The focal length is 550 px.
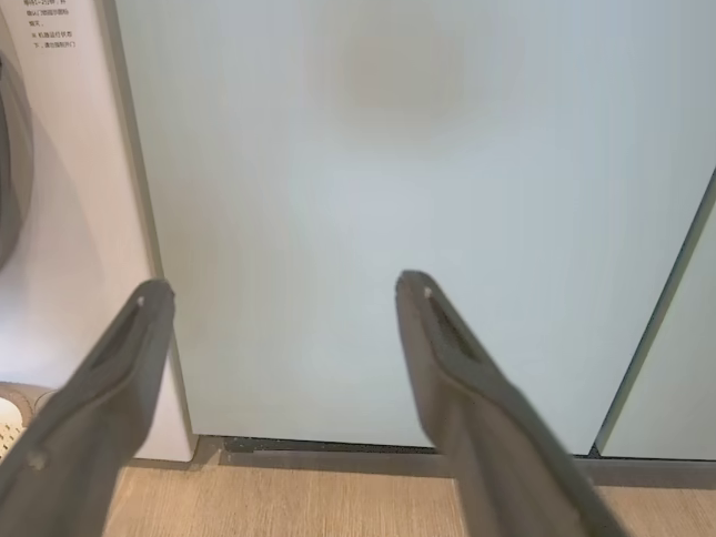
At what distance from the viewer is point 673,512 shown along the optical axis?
2.176 ft

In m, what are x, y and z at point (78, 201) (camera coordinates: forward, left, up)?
(0.396, 0.217, 0.051)

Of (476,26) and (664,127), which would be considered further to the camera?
(664,127)

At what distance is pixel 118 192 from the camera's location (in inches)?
15.43

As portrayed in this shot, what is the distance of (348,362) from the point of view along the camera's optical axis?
0.513 metres

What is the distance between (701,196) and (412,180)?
0.212 meters

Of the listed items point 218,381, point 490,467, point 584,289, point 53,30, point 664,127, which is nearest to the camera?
point 490,467

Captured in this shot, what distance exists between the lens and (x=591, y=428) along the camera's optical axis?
1.913 ft

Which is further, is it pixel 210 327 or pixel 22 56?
pixel 210 327

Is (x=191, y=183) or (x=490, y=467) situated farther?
(x=191, y=183)

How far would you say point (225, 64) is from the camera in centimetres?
33.9

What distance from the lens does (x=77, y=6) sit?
0.307m

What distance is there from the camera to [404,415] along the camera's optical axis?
1.848 feet

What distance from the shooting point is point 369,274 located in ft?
1.479

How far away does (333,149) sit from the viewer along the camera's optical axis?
381 millimetres

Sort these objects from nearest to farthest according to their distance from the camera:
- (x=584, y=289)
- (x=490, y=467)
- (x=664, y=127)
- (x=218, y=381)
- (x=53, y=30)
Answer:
1. (x=490, y=467)
2. (x=53, y=30)
3. (x=664, y=127)
4. (x=584, y=289)
5. (x=218, y=381)

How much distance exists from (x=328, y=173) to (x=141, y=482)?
0.448 metres

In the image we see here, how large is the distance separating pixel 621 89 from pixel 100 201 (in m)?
0.378

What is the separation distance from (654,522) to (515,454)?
27.40 inches

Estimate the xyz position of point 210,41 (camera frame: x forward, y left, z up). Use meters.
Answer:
(0.329, 0.094, 0.146)

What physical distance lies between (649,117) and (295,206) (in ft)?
0.824

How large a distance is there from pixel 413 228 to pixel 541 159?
102 mm

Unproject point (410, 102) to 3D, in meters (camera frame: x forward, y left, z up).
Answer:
(0.364, -0.035, 0.111)
